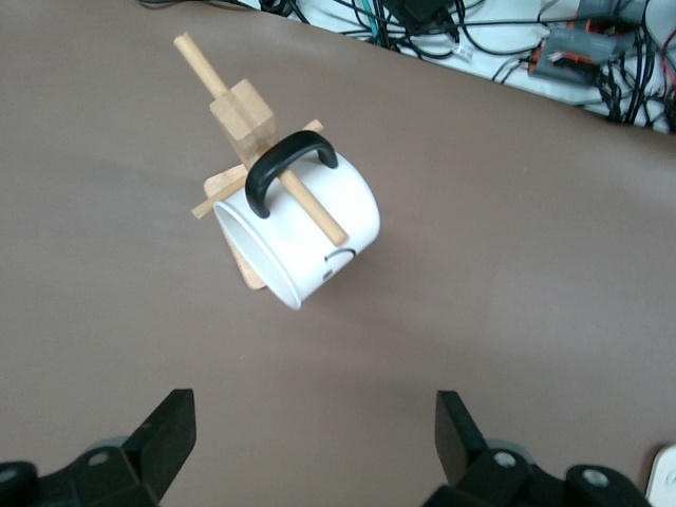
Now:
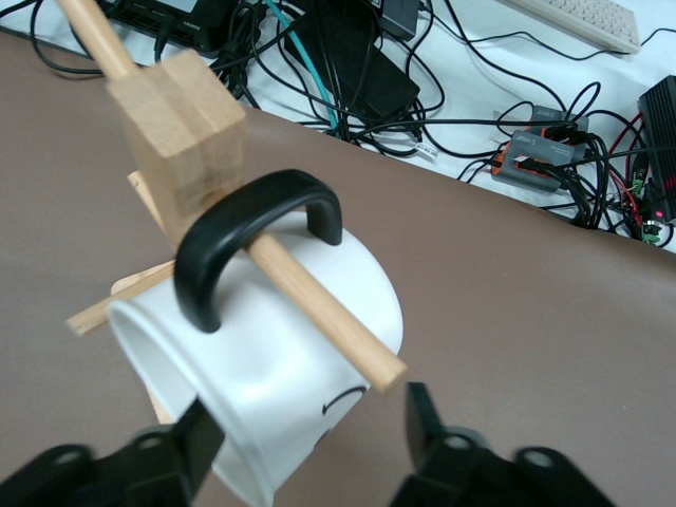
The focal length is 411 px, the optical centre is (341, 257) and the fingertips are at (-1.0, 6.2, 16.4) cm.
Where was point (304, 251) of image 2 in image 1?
[312, 175]
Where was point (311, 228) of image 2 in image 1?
[320, 158]
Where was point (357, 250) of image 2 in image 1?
[348, 170]
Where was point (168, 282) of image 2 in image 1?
[242, 191]
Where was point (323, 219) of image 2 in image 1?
[324, 155]
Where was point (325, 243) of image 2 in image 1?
[328, 167]
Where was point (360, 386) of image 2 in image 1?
[350, 249]
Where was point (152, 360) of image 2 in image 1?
[237, 231]
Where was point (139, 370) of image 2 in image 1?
[230, 237]
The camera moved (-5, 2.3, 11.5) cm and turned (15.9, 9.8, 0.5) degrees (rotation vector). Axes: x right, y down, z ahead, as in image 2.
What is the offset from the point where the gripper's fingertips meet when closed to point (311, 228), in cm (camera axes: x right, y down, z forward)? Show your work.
Match in image 1: (320, 158)
Lens distortion: small
Corrected for the turn = (320, 158) rotated by (-15.9, -9.8, -0.5) degrees = (249, 274)
Parallax in x = 249 - 311 = -62 px
Pixels from centre = 249 - 341 = -92 px
Depth = (focal length · move right - pixels from centre · move ahead) / parallax = (411 · (-5) - (-92) · 11.5) / (-62) = (-2055 - (-1058)) / (-62) = -997 / (-62) = 16.1 cm
Right of the camera = (x - centre x) · depth / focal length = (311 - 341) · 16.1 / 411 = -1.2 cm
Down from the camera = (y - centre y) · depth / focal length = (228 - 257) · 16.1 / 411 = -1.1 cm
Offset = (right, down, depth) - fingertips = (-1.2, -1.1, 16.1) - (-1.0, 6.2, 16.4) = (-0.2, -7.3, -0.3) cm
If I closed now, would that point be between the fingertips? no
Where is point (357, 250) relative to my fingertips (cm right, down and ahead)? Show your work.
Match in image 1: (348, 170)
Lens distortion: small
Corrected for the turn = (348, 170) rotated by (-15.9, -9.8, -0.5) degrees = (277, 286)
Parallax in x = 277 - 357 = -80 px
Pixels from centre = 277 - 341 = -64 px
Depth = (focal length · move right - pixels from centre · move ahead) / parallax = (411 · (-5) - (-64) · 11.5) / (-80) = (-2055 - (-736)) / (-80) = -1319 / (-80) = 16.5 cm
Right of the camera = (x - centre x) · depth / focal length = (357 - 341) · 16.5 / 411 = 0.6 cm
Down from the camera = (y - centre y) · depth / focal length = (250 - 257) · 16.5 / 411 = -0.3 cm
Offset = (right, down, depth) - fingertips = (0.6, -0.3, 16.5) - (-1.0, 6.2, 16.4) = (1.6, -6.5, 0.1) cm
If I closed now, would that point be between the fingertips? no
